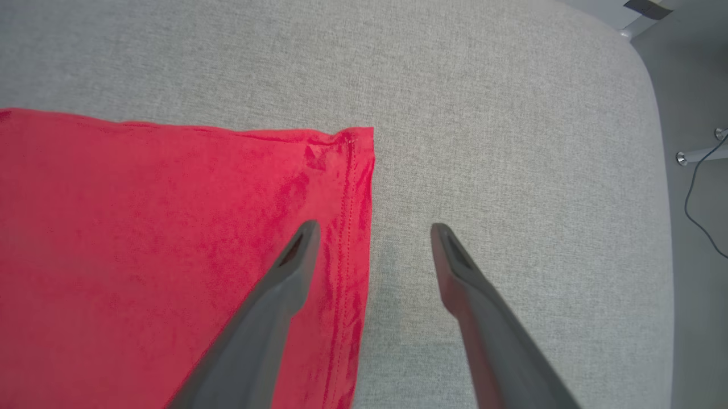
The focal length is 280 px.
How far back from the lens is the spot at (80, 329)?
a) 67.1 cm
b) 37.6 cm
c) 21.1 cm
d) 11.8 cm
d) 11.8 cm
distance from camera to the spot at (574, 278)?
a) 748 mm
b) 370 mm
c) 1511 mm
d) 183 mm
d) 183 mm
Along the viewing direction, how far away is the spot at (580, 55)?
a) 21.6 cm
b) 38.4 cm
a) 21.6 cm
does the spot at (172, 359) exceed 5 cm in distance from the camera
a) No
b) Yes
b) Yes
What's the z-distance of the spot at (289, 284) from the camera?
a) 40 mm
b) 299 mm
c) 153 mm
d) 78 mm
d) 78 mm
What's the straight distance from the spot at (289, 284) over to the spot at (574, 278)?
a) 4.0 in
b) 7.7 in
b) 7.7 in
